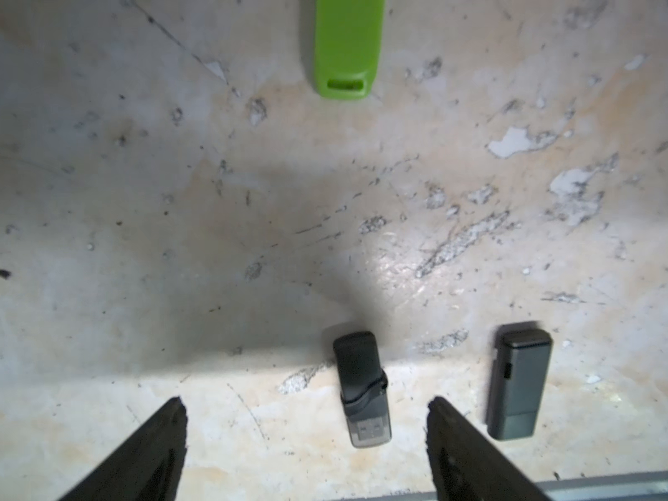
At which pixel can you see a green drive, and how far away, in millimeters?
[347, 48], 77 millimeters

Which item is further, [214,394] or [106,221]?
[214,394]

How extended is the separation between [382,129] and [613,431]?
18.7cm

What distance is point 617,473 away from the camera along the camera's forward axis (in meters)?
0.163

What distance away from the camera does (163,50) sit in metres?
0.078

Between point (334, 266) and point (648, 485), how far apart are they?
22.0cm

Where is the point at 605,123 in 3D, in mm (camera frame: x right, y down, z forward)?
(92, -40, 101)

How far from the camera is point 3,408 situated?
0.108m

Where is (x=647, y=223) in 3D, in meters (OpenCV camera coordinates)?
(0.120, -0.009, 0.115)

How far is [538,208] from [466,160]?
0.113 ft

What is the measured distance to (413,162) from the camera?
97mm

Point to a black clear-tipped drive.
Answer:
(363, 386)

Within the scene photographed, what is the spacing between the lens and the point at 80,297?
0.098 m

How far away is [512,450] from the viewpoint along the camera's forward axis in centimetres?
14.9

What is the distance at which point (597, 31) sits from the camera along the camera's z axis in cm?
9.1

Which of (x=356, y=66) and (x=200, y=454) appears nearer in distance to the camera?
(x=356, y=66)

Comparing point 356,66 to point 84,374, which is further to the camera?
point 84,374

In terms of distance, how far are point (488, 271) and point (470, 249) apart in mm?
12

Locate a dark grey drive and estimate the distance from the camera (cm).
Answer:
(519,381), 12.4 cm

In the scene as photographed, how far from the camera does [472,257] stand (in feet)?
0.364
